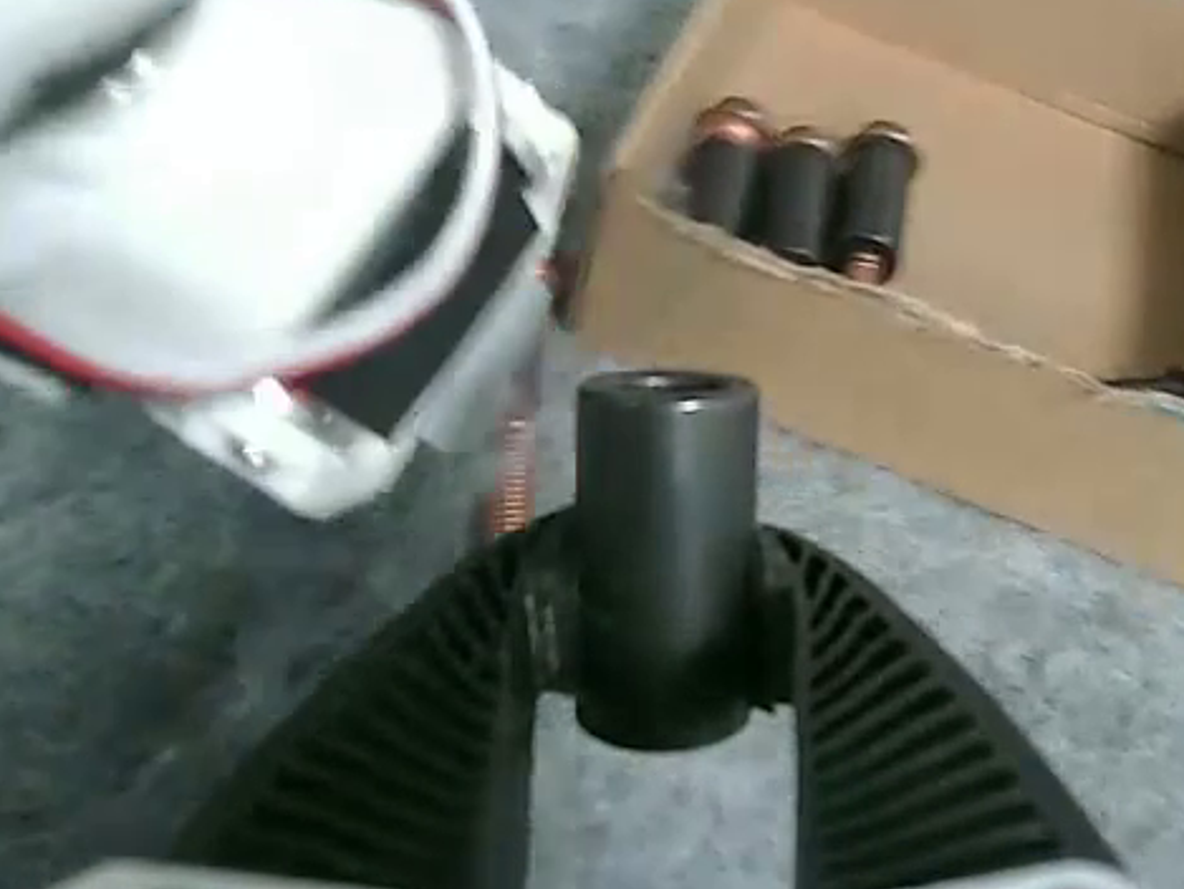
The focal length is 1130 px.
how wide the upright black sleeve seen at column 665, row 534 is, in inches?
0.7 in.

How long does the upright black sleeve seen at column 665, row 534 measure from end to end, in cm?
3.7 cm.

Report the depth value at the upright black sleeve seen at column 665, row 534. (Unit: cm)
10.7 cm.

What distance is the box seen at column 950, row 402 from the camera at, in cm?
22.2 cm.

